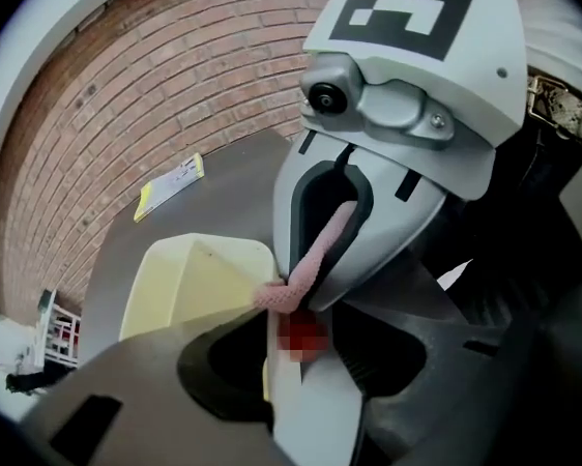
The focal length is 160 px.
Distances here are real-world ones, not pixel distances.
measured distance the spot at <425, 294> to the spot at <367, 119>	17.4 cm
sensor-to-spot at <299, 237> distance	11.1 cm
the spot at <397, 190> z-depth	7.3 cm
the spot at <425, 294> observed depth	12.8 cm
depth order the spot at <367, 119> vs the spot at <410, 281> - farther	the spot at <410, 281>
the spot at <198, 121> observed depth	43.0 cm
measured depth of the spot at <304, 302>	11.2 cm
